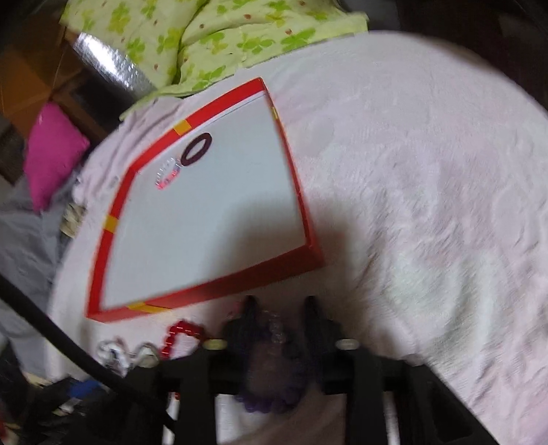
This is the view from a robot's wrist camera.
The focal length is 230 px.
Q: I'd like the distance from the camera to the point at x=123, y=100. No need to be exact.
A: The point at x=123, y=100 sits about 76 centimetres away.
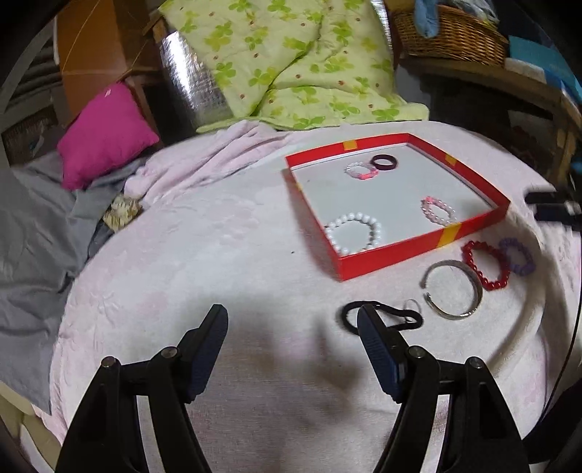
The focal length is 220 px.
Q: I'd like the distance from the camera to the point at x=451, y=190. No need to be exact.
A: The point at x=451, y=190 sits about 26 centimetres away.
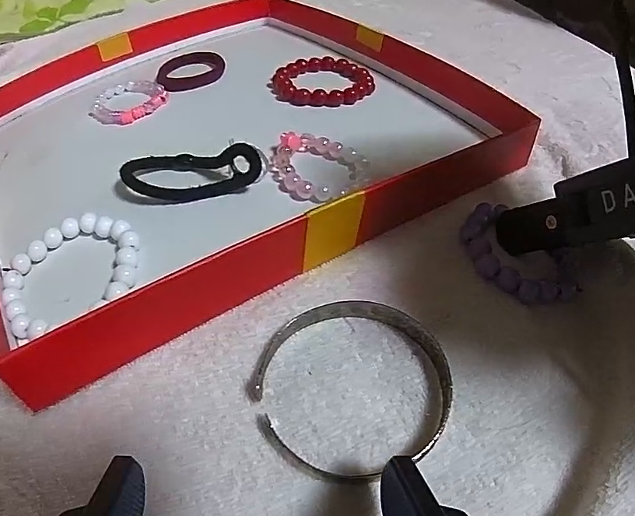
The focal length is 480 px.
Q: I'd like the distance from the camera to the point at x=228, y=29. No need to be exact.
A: The point at x=228, y=29 sits about 36 centimetres away.
